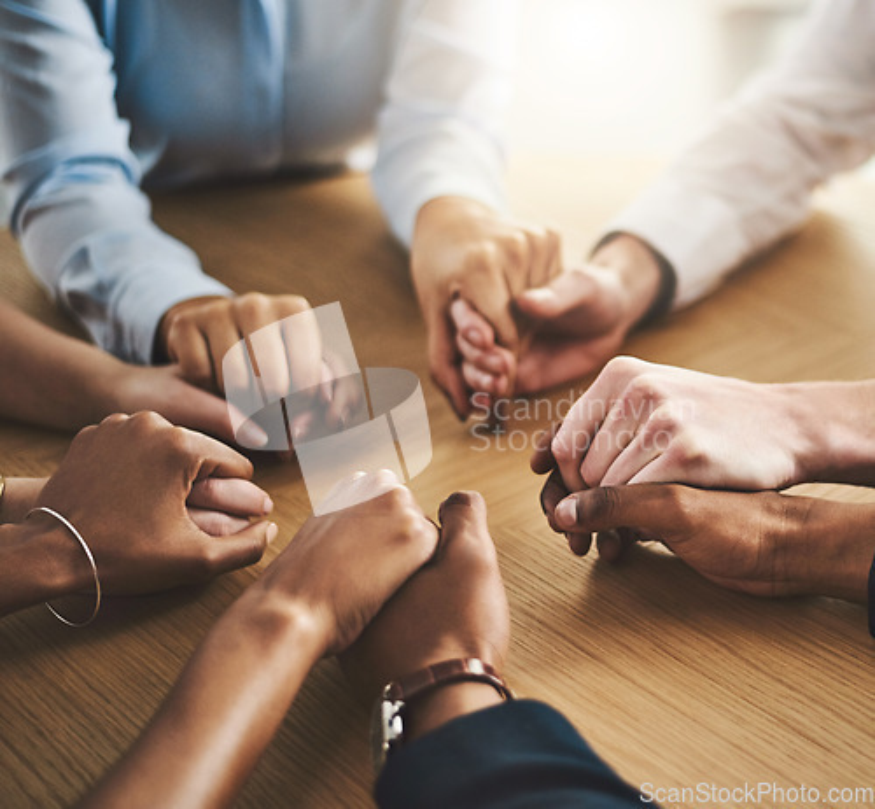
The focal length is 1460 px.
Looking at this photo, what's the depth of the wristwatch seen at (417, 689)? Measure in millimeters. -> ~720 millimeters
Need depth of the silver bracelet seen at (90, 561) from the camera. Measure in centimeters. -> ~78.8 centimeters
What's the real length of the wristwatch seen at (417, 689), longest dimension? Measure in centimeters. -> ~6.5 centimeters
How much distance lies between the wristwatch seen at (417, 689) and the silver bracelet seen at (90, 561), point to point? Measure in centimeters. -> ~19.8 centimeters
